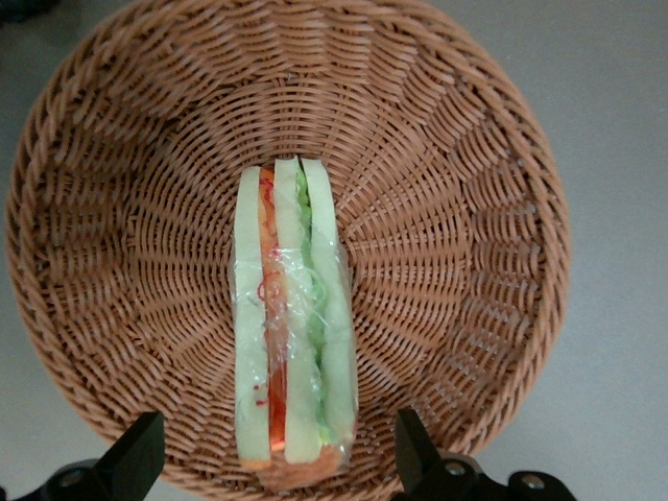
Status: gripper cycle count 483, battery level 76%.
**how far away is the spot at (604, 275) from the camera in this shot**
10.1 inches

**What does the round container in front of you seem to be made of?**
It seems to be made of woven wicker or a similar material.

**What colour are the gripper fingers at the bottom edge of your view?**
Black

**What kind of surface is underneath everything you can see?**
A plain, light grey surface

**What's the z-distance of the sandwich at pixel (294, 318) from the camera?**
6.6 inches

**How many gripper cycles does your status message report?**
The status message reports 483 gripper cycles.

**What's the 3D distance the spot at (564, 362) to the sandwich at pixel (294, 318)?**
8.1 inches

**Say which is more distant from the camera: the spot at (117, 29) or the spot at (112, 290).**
the spot at (112, 290)

